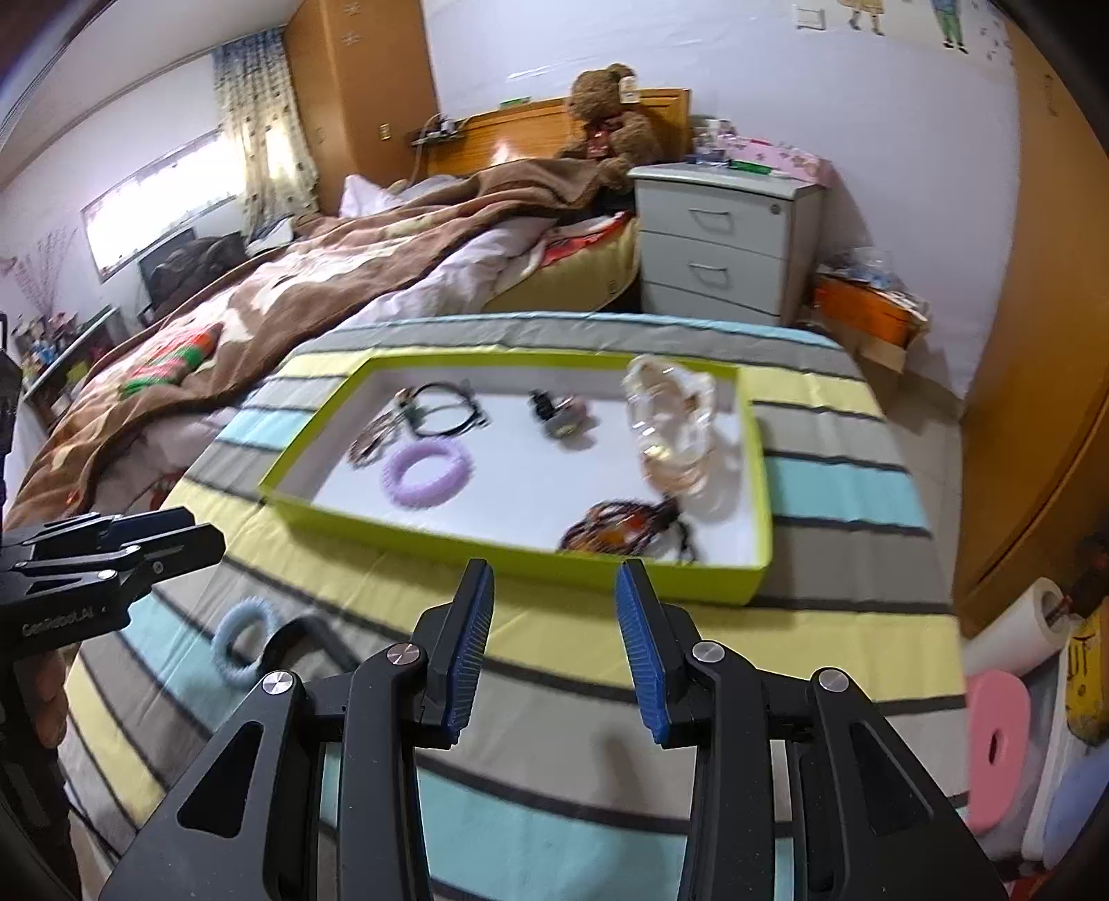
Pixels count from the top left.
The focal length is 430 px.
Seen from the camera, of the striped cloth near (556, 795) and the lime-green tray the further one is the lime-green tray.
Measured across, the lilac bead comes to 5.6 cm.
The lilac bead near (441, 489) and the striped cloth near (556, 795) are 16.8 cm apart.
